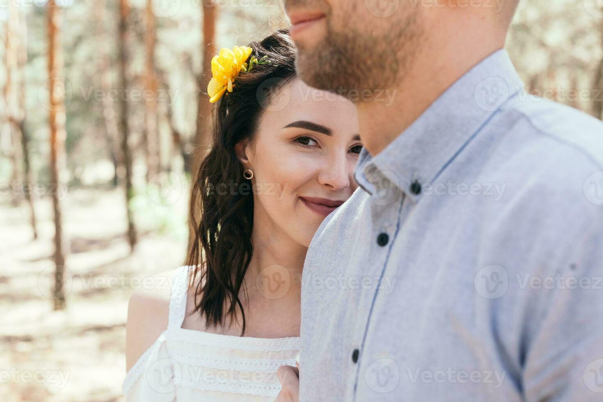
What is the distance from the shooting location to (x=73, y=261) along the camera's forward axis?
44.1 feet

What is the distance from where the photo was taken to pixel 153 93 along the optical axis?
12188 millimetres

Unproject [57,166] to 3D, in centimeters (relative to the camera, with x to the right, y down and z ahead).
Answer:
(-379, -53, 884)

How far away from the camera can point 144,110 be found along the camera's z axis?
18.7 meters

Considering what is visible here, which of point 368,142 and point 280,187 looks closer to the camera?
point 368,142

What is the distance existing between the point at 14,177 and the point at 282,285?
17818mm

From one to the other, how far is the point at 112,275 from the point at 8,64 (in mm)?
5271

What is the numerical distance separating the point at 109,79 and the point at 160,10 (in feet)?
26.6

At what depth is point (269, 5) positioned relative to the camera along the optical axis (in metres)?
9.38

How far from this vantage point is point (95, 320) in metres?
8.82

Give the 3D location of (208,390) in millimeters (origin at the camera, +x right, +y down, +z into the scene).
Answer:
(-398, 813, 2438)

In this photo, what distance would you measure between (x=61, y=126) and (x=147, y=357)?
7.21 m

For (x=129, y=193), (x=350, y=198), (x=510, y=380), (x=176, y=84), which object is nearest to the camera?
(x=510, y=380)

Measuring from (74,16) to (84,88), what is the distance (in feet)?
8.53

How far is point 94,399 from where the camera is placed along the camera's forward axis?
20.6 feet

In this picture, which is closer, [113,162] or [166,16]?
[166,16]

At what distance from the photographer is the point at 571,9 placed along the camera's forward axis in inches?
469

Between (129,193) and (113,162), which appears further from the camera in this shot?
(113,162)

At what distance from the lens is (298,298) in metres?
2.49

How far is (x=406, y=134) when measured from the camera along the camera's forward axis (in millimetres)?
1125

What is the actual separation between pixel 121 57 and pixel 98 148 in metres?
23.8

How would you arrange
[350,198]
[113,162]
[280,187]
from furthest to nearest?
[113,162], [280,187], [350,198]

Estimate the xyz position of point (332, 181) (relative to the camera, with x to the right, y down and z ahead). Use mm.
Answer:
(113, -72, 2111)
